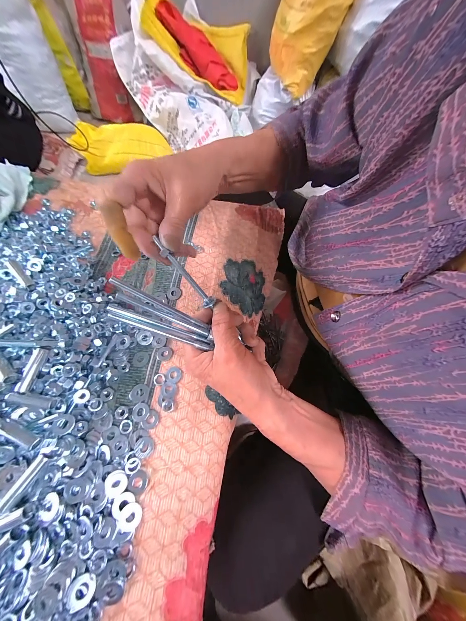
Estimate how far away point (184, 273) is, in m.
0.204
